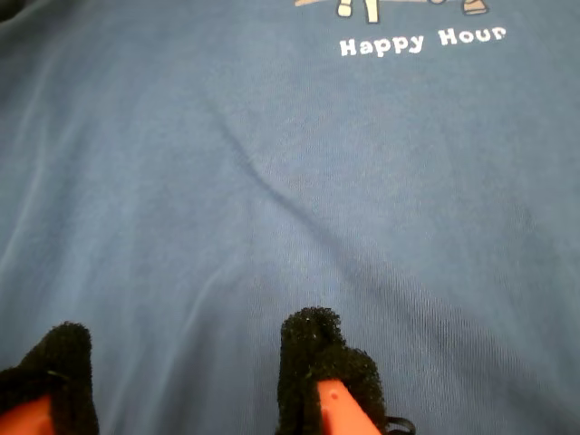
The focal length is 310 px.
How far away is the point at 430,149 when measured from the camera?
154mm

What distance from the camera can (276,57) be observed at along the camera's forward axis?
0.189 m

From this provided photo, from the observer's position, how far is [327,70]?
7.11 inches

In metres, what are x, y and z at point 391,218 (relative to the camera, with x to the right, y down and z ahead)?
(0.060, 0.001, 0.145)

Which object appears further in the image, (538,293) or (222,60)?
(222,60)

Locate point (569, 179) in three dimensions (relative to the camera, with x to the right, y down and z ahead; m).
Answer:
(0.139, -0.017, 0.138)

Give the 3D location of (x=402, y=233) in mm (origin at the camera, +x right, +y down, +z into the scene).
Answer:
(64, 8, 142)

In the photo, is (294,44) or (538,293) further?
(294,44)

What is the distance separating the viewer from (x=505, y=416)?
0.112 metres

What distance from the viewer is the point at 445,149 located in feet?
0.501

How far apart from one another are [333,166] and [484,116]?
0.080 m

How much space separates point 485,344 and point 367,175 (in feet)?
0.283

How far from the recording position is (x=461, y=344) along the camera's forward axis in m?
0.123

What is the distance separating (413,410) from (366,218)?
79 millimetres

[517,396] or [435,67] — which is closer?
[517,396]

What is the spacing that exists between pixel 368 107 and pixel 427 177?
0.050m

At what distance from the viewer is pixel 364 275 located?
0.451 ft

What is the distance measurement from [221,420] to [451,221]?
13.1cm

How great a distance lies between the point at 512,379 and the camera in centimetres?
11.6

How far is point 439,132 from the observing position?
0.513ft

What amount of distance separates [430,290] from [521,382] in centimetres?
4.5
